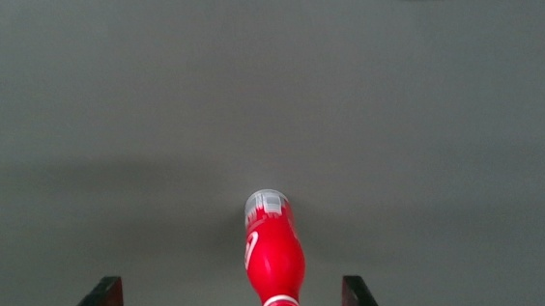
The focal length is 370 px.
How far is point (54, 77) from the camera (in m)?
0.367
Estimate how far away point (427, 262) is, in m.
0.449
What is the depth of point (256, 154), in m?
0.399
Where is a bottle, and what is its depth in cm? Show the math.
Position in the image: (272, 272)
Opposite edges: (245, 268), (304, 268)
Size in pixels = 304 - 245 = 59 px
Physical size ≈ 4.8 cm
Depth = focal length · physical size / size in pixels = 370 · 4.8 / 59 = 30.1 cm
